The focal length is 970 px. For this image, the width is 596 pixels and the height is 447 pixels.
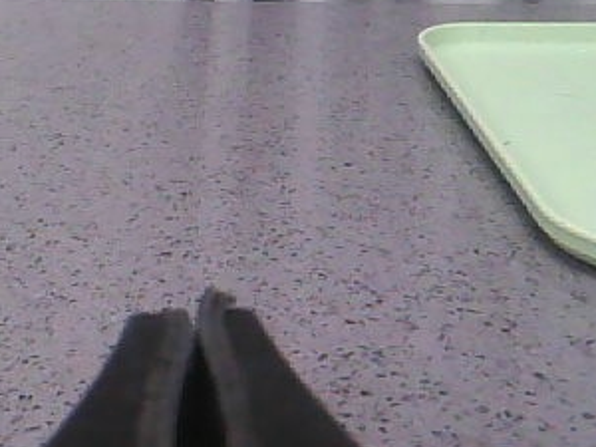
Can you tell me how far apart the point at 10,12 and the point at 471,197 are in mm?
347

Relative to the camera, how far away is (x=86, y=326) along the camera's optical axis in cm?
28.1

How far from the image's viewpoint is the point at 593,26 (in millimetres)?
551

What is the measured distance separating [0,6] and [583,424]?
466mm

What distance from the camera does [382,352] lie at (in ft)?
0.92

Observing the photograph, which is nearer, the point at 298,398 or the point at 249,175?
the point at 298,398

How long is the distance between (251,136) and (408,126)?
7.1 cm

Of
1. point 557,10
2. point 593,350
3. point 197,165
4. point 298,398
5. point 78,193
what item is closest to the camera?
point 298,398

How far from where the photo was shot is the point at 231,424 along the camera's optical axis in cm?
9.1

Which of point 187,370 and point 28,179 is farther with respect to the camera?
point 28,179

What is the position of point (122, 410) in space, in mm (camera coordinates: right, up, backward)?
(-17, -18, -93)

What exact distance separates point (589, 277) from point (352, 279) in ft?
0.25

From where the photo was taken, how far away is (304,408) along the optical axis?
94 mm

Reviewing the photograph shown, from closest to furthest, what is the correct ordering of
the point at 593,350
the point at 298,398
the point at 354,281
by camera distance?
the point at 298,398 → the point at 593,350 → the point at 354,281

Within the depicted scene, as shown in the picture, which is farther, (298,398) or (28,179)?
(28,179)

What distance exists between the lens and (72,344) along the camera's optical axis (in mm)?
273

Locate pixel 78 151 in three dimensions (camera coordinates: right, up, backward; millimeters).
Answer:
(-91, 29, -397)

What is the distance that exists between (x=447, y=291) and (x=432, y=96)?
0.19 meters

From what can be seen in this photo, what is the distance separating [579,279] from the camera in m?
0.32

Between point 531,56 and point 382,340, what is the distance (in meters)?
0.29

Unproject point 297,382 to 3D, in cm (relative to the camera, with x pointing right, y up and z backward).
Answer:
(0.0, -1.6, -10.0)

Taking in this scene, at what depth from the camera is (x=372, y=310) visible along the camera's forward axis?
29.8cm

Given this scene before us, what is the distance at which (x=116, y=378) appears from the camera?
0.329 feet
